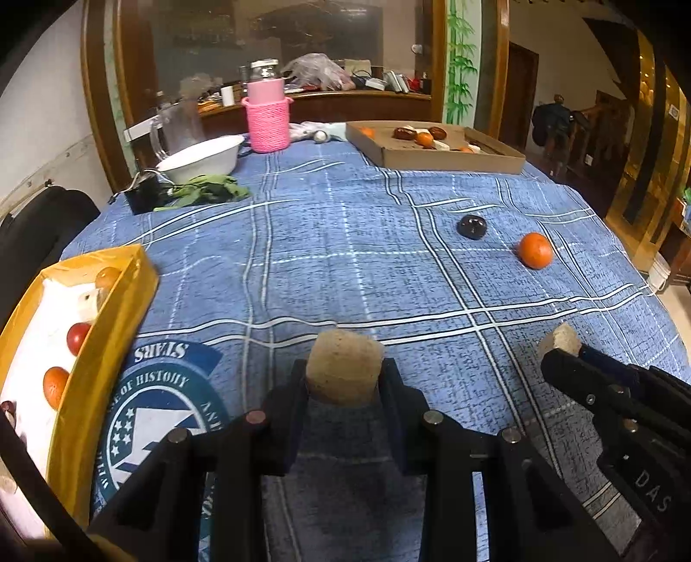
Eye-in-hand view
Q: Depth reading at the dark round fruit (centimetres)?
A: 22 centimetres
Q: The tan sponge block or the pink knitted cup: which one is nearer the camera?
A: the tan sponge block
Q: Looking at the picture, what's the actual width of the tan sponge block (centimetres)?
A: 3 centimetres
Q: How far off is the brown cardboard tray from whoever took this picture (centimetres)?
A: 33 centimetres
